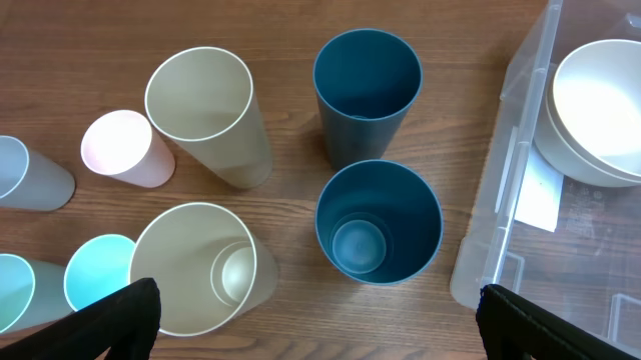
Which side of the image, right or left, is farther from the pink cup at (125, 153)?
right
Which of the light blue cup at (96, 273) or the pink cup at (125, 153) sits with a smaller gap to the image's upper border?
the pink cup
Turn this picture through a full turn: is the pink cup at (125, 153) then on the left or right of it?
left
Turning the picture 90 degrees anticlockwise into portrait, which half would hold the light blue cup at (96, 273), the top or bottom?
bottom
